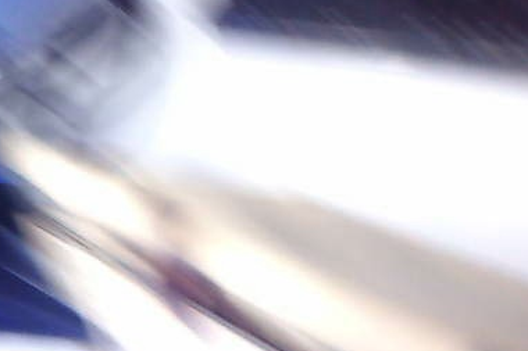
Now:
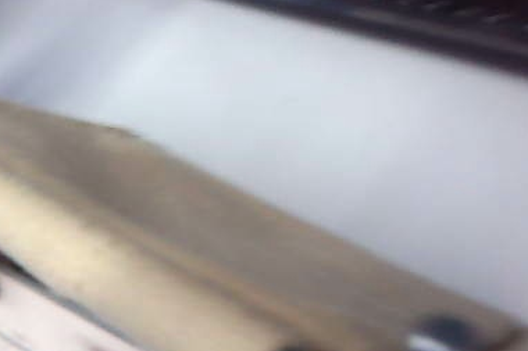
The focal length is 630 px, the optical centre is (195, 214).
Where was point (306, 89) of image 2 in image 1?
[452, 131]
